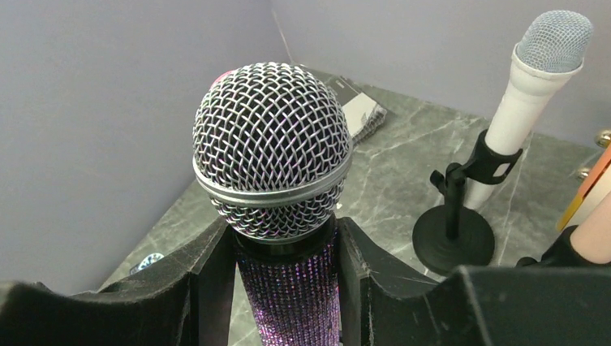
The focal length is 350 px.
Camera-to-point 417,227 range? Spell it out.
fifty-four centimetres

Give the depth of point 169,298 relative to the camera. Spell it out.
seven centimetres

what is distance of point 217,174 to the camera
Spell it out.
ten centimetres

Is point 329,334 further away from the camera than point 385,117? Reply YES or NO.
NO

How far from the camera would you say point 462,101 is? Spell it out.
sixty-three centimetres

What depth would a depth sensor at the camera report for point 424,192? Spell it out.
fifty-eight centimetres

